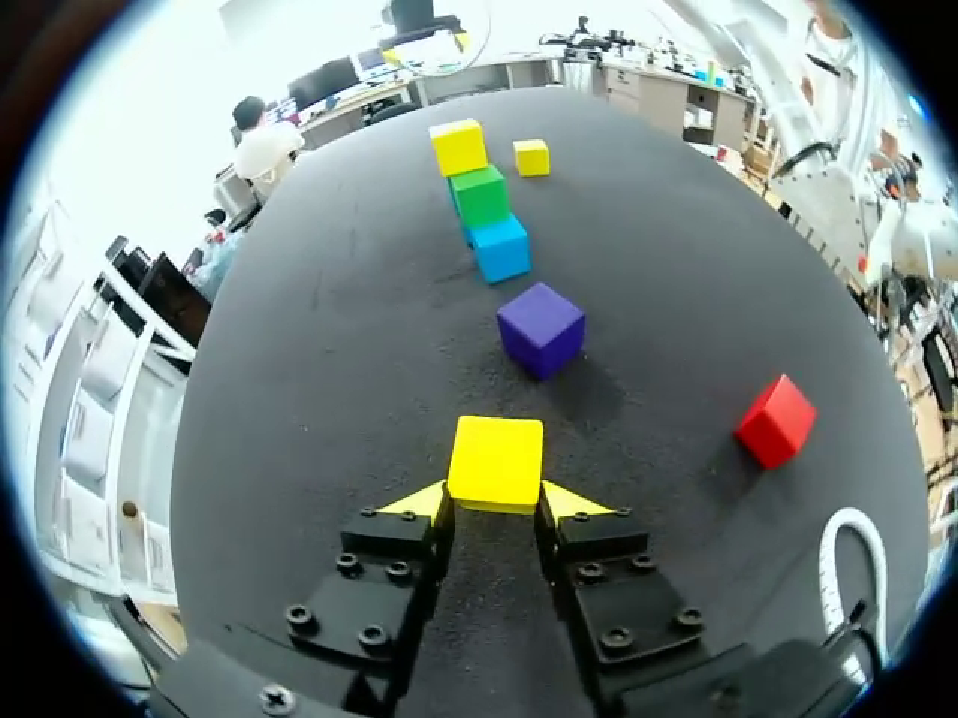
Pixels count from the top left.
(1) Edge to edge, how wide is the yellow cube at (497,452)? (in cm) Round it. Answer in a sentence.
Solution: The true width of the yellow cube at (497,452) is 3 cm.
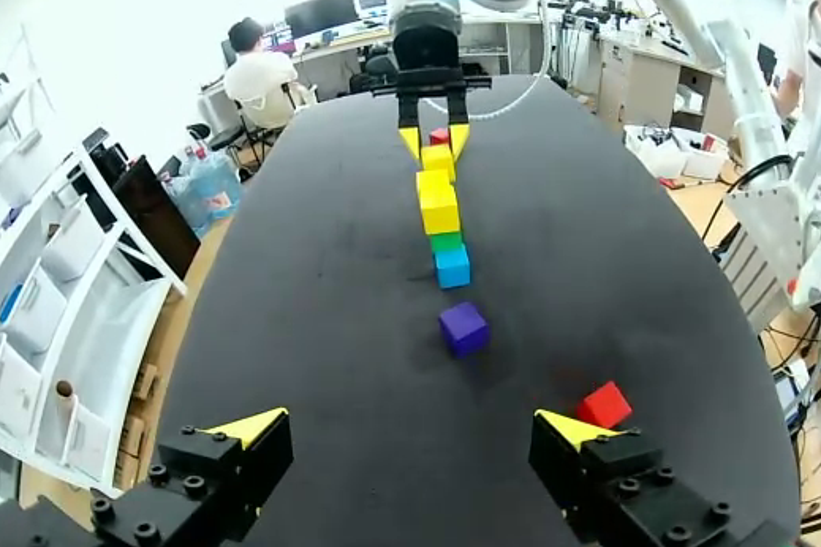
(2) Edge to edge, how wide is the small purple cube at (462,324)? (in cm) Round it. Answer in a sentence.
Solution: The true width of the small purple cube at (462,324) is 4 cm.
